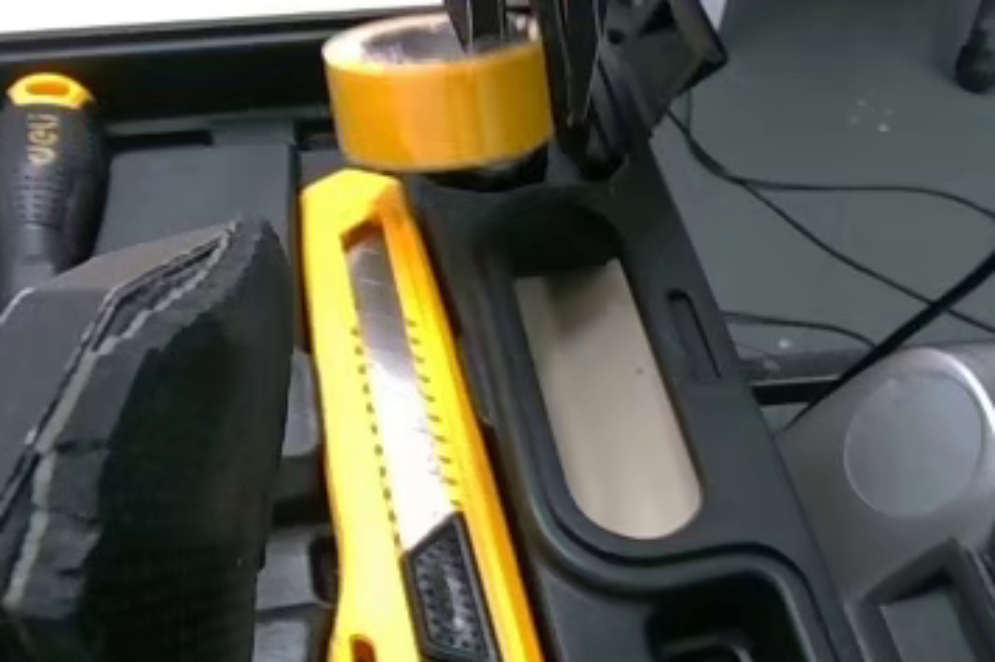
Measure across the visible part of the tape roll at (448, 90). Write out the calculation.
Physical size ~ 4.2 cm
Endpoints: (332, 104), (543, 80)
Apparent size = sqrt((543 - 332)**2 + (104 - 80)**2) = 212 px
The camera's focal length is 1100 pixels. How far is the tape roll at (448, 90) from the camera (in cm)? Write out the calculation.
Distance = focal length * physical size / apparent size = 1100 * 4.2 / 212 = 21.8 cm
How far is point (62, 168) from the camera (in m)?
0.232
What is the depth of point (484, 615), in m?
0.189
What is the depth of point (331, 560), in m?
0.209
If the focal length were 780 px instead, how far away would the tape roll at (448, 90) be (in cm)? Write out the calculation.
Distance = focal length * physical size / apparent size = 780 * 4.2 / 212 = 15.5 cm
